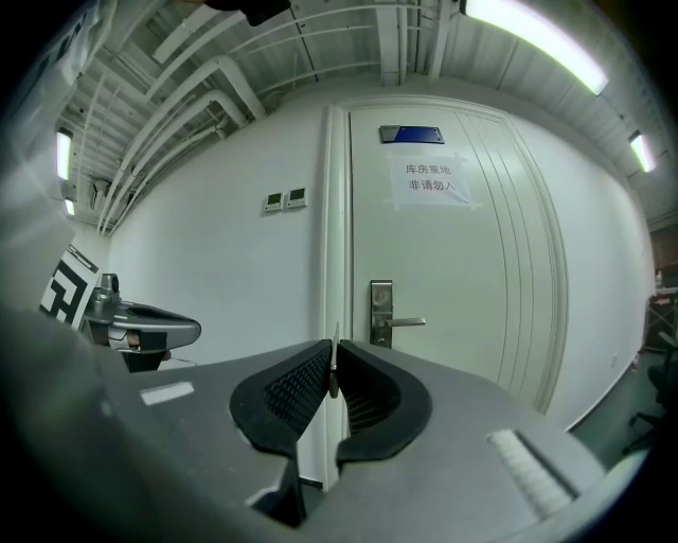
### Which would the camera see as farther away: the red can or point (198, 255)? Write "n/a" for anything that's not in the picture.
n/a

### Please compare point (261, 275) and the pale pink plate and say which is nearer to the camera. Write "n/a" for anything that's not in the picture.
n/a

### Please report the distance between the lens and point (303, 221). Round it. Don't use digits.
Fifty-nine centimetres.

### Does this frame include the lock plate?
Yep.

